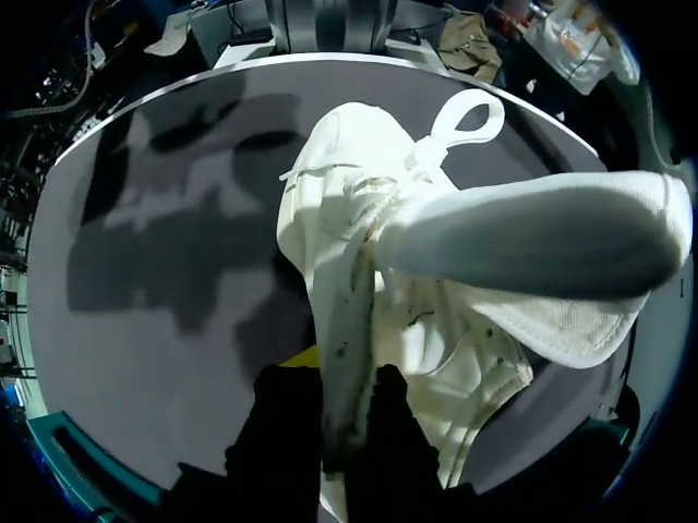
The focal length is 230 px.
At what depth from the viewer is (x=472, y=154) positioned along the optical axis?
0.21m

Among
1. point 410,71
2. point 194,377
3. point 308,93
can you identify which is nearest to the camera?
point 194,377

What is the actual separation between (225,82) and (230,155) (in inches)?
6.01

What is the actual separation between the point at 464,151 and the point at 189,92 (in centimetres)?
38.2

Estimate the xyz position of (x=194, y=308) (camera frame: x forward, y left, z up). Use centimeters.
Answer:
(16.7, 12.6, -4.1)

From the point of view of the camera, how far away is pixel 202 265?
17.4 cm

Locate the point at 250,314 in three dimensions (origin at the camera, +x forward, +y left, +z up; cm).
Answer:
(17.0, 7.2, -4.2)

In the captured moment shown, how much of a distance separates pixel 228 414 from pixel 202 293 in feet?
0.36

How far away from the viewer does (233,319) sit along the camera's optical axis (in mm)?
168

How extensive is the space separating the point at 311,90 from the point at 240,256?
0.20m

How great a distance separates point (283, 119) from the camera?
0.20m

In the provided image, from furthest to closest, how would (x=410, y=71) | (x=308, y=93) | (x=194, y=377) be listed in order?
(x=410, y=71) → (x=308, y=93) → (x=194, y=377)

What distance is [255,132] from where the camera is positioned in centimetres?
20.0

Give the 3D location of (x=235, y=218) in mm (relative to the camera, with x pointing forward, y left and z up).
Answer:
(183, 92, 37)

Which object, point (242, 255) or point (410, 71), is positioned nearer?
point (242, 255)

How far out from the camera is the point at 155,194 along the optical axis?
183mm

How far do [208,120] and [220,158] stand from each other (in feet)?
0.24

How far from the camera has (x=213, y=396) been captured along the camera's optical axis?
15.5 centimetres

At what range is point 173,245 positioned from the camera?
0.17 meters

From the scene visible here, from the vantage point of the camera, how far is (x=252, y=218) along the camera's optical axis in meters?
0.18

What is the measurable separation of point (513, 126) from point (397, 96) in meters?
0.19

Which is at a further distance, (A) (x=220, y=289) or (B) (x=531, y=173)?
(B) (x=531, y=173)

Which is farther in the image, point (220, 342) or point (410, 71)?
point (410, 71)
